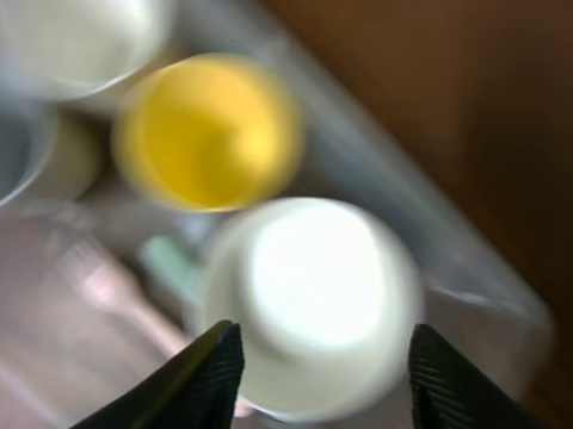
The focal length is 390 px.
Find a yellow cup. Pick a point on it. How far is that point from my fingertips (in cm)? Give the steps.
Where the fingertips would meet: pixel (320, 355), depth ≈ 9.5 cm
Yellow cup: pixel (209, 143), depth ≈ 23.7 cm
Forward = object depth - fingertip depth = 23.7 - 9.5 = 14.2 cm
Right of the fingertips ≈ -6.8 cm
Down from the fingertips ≈ -7.7 cm
Distance = √(forward² + right² + down²) = √(14.2² + (-6.8)² + (-7.7)²) = 17.5 cm
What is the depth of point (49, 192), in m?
0.208
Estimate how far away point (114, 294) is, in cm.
25.7
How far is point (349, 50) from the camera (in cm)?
28.6
